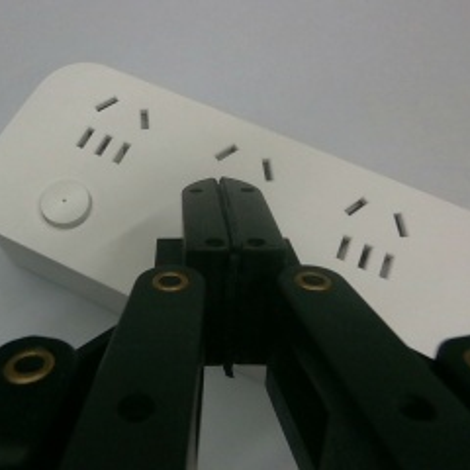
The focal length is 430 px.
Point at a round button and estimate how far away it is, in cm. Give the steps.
Location: (65, 204)
Opposite edges: (40, 204), (91, 204)
Size in the image = 91 - 40 = 51 px
True size ≈ 1.5 cm
Distance = focal length * true size / size in the image = 430 * 1.5 / 51 = 12.6 cm
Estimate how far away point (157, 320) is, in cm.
6.7
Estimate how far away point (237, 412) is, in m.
0.132
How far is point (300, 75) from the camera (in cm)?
18.6
